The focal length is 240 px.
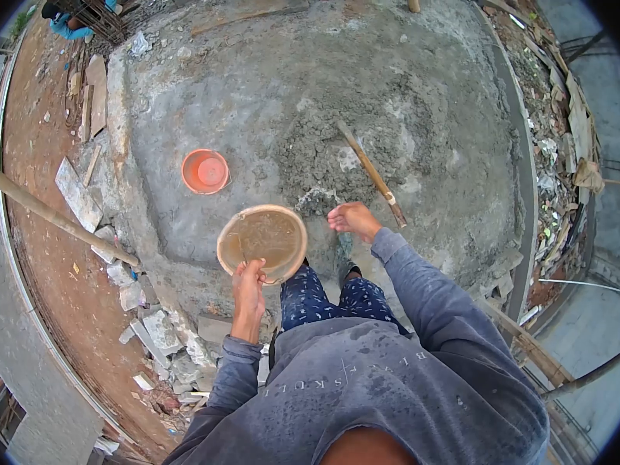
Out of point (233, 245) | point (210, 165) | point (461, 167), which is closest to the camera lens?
point (233, 245)

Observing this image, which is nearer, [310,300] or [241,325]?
[241,325]

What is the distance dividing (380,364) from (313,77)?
1.43 m

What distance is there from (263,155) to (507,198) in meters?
2.08

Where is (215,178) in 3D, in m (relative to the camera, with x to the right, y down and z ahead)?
(-0.547, -0.317, 1.286)

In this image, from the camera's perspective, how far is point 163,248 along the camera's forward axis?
1.26m

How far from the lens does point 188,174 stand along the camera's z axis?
1159mm

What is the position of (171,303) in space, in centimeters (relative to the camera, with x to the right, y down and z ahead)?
(-93.2, 47.3, 135.4)

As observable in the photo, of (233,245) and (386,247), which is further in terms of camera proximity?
(233,245)

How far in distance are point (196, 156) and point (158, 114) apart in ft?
1.46

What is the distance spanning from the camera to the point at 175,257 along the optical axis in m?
1.31

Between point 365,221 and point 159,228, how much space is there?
131.2 cm

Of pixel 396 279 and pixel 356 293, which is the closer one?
pixel 396 279

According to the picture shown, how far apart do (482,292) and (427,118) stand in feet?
4.11

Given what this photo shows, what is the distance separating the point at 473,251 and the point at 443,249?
37.0 centimetres

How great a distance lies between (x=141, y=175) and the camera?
1125 mm

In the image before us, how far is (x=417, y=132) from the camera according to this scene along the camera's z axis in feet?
4.12

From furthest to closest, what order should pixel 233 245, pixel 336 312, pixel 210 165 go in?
pixel 210 165 → pixel 233 245 → pixel 336 312

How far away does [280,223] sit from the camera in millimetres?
729

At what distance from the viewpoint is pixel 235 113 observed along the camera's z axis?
3.921ft

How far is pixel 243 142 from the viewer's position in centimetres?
124.7

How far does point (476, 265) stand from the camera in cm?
162.6

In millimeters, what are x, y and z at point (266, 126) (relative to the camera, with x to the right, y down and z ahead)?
(-242, -605, 1244)
